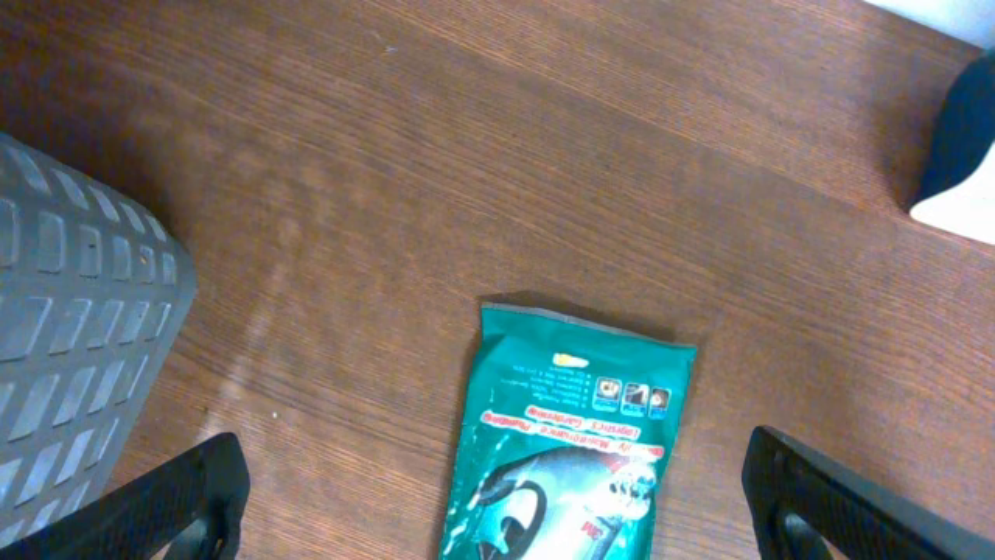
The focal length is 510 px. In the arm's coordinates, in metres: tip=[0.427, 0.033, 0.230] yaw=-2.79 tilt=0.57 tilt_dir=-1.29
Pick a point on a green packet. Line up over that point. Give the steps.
Green packet: pixel (579, 383)
Spot straight below the gripper: (479, 372)
Offset right in the image ≈ 0.061 m
Offset up in the image ≈ -0.005 m
Image right, in the arm's axes = (cos(yaw), sin(yaw)) = (cos(-2.79), sin(-2.79)) = (-0.939, -0.344)
Image up, in the arm's axes = (-sin(yaw), cos(yaw)) = (0.344, -0.939)
Move = offset right * image right + offset up * image up = 0.061 * (-0.939, -0.344) + (-0.005) * (0.344, -0.939) = (-0.059, -0.016) m
New position = tip + move = (0.427, 0.033) + (-0.059, -0.016) = (0.368, 0.017) m
Length of the move = sqrt((-0.059)^2 + (-0.016)^2) = 0.061 m
Lined up before the move (within 0.02 m)? 0.061 >= 0.02, so no
